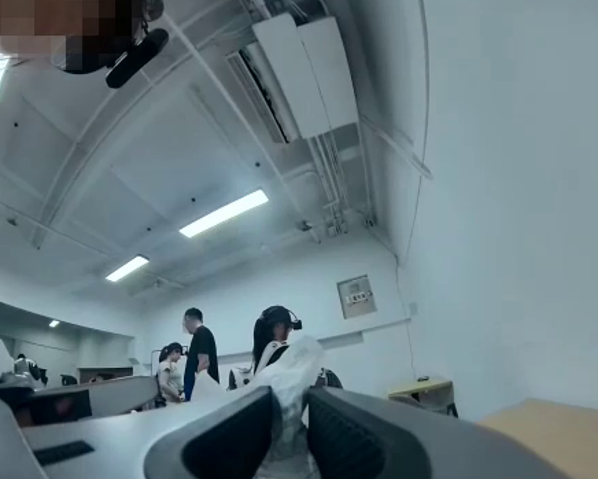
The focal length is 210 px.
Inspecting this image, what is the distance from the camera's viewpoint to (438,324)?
1.587m

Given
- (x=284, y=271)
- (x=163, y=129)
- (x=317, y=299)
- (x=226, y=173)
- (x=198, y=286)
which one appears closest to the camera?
(x=163, y=129)

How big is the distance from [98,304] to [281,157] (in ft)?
15.686

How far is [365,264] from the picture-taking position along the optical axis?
2.949 metres

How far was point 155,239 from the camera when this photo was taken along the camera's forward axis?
2.976 m

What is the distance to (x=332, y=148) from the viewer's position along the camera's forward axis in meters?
2.268

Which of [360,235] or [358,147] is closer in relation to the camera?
[358,147]

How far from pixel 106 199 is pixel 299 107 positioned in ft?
9.597

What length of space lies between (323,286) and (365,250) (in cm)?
83.1

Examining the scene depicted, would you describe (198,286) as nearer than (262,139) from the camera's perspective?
No

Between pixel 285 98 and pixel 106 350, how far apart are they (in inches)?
268.40

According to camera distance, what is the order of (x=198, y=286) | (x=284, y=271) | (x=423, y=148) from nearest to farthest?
(x=423, y=148), (x=284, y=271), (x=198, y=286)

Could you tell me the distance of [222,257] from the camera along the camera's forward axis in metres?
3.405

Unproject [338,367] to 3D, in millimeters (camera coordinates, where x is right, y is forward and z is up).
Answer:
(556, 2438, -1698)

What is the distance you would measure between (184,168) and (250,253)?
170.0 centimetres

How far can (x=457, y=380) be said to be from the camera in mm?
1208

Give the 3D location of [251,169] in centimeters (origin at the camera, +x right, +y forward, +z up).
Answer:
(-59.0, 262.5, 90.6)

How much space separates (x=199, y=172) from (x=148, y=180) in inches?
28.19

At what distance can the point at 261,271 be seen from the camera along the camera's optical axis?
3.495 metres

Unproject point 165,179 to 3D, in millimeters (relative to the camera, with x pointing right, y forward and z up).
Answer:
(-1725, 2455, 858)

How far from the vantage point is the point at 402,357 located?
2.186 metres

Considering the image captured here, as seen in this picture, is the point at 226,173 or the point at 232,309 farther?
the point at 232,309

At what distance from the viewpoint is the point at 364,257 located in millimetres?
3010
